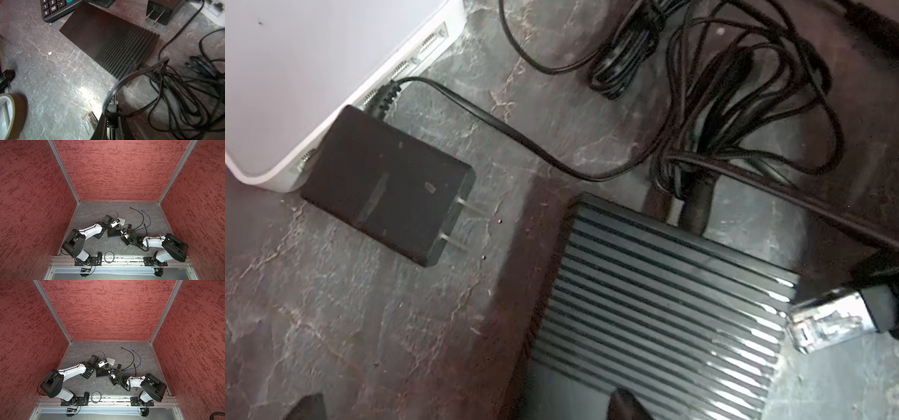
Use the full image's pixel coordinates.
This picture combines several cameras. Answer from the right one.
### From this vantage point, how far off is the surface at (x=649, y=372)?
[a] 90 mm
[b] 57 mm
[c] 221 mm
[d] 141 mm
d

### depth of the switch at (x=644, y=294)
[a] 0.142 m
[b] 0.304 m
a

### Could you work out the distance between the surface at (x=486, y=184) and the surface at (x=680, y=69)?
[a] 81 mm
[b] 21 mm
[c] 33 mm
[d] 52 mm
a

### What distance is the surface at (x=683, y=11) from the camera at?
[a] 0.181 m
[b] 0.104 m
a

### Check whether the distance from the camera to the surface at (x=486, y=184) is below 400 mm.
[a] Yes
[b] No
a

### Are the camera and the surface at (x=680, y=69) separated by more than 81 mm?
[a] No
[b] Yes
b

